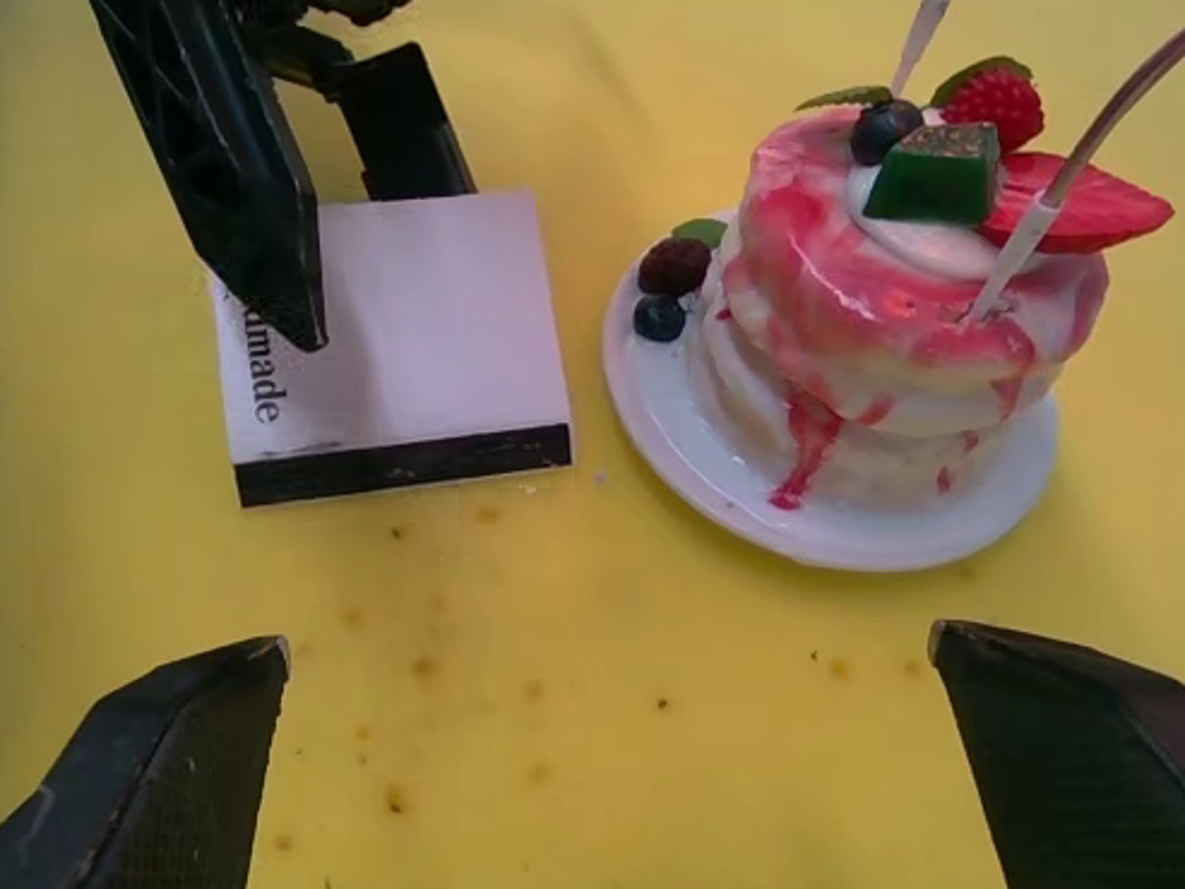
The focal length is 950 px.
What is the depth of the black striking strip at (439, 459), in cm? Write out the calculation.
Physical span ~ 8.2 cm
Endpoints: (240, 486), (571, 442)
Span in the image = sqrt((571 - 240)**2 + (486 - 442)**2) = 334 px
Distance = focal length * physical span / span in the image = 950 * 8.2 / 334 = 23.3 cm
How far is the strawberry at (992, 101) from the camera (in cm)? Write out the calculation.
Physical span ~ 1.9 cm
Endpoints: (960, 84), (1041, 127)
Span in the image = sqrt((1041 - 960)**2 + (127 - 84)**2) = 92 px
Distance = focal length * physical span / span in the image = 950 * 1.9 / 92 = 19.6 cm
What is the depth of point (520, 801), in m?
0.202
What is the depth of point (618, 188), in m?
0.292
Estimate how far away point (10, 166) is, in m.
0.272
